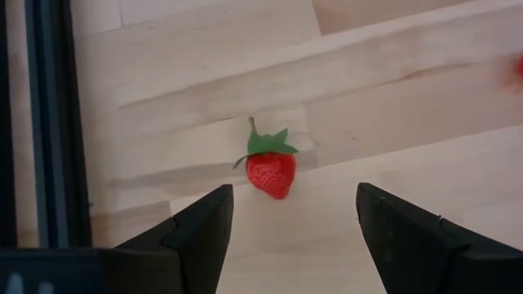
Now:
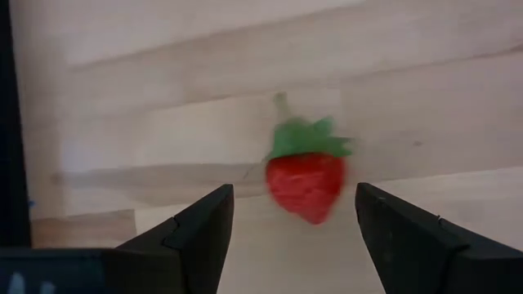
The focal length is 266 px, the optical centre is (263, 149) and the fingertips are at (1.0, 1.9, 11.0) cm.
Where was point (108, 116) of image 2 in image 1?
[147, 136]
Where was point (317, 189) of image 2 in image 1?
[278, 176]
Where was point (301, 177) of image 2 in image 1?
[267, 169]
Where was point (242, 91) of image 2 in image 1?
[238, 114]
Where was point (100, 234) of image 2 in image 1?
[143, 221]
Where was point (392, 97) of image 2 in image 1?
[335, 111]
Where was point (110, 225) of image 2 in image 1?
[151, 214]
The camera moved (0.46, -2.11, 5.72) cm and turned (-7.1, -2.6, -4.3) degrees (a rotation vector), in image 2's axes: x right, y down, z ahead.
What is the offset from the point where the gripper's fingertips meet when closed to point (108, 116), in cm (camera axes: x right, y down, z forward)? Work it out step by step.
Match in image 1: (147, 136)
Lens distortion: small
Corrected for the turn = (147, 136) rotated by (7.1, 2.6, 4.3) degrees = (162, 95)
Parallax in x = 162 - 108 = 54 px
Pixels from centre = 162 - 263 = -101 px
Depth = (focal length · move right - pixels from centre · move ahead) / parallax = (266 · 0.46 - (-101) · 5.72) / 54 = (122.36 - (-577.72)) / 54 = 700.08 / 54 = 13.0 cm
Right of the camera = (x - centre x) · depth / focal length = (108 - 263) · 13.0 / 266 = -7.6 cm
Down from the camera = (y - centre y) · depth / focal length = (116 - 149) · 13.0 / 266 = -1.6 cm
Offset = (right, down, depth) - fingertips = (-7.6, -1.6, 13.0) - (1.0, 1.9, 11.0) = (-8.6, -3.5, 2.0) cm
Between the fingers? no
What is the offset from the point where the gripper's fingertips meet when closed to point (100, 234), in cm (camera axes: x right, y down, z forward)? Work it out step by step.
Match in image 1: (143, 221)
Lens distortion: small
Corrected for the turn = (143, 221) rotated by (7.1, 2.6, 4.3) degrees = (156, 177)
Parallax in y = 177 - 234 = -57 px
Pixels from centre = 177 - 149 = 28 px
Depth = (focal length · move down - pixels from centre · move ahead) / parallax = (266 · (-2.11) - 28 · 5.72) / (-57) = (-561.26 - 160.16) / (-57) = -721.42 / (-57) = 12.7 cm
Right of the camera ≈ -8.0 cm
Down from the camera ≈ 4.1 cm
Offset = (right, down, depth) - fingertips = (-8.0, 4.1, 12.7) - (1.0, 1.9, 11.0) = (-9.0, 2.2, 1.7) cm
Between the fingers? no
